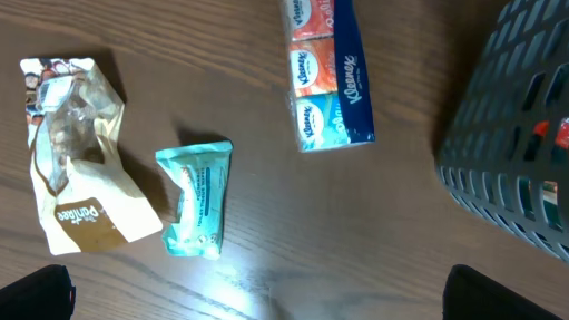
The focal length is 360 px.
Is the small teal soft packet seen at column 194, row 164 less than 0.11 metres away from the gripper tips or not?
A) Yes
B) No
B
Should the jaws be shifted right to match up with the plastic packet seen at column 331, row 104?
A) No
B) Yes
B
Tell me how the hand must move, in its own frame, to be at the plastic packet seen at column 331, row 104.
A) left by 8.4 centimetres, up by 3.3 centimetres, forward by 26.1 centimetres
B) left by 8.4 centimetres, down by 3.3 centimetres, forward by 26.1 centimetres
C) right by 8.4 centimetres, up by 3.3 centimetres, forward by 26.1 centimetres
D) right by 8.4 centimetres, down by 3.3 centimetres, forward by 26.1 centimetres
D
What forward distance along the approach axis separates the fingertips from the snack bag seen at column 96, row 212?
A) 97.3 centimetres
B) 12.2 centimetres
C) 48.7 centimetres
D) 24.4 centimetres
D
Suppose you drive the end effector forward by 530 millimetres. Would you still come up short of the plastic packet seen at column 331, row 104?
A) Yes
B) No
B
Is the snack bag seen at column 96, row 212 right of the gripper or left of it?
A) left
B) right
A
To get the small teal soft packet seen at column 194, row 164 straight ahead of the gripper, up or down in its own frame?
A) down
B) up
A
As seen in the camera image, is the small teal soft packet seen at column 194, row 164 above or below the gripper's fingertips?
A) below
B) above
B
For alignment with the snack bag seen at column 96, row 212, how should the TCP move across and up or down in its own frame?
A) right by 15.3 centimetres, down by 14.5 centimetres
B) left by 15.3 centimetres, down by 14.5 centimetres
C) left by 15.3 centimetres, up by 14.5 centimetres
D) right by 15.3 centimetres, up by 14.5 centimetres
B
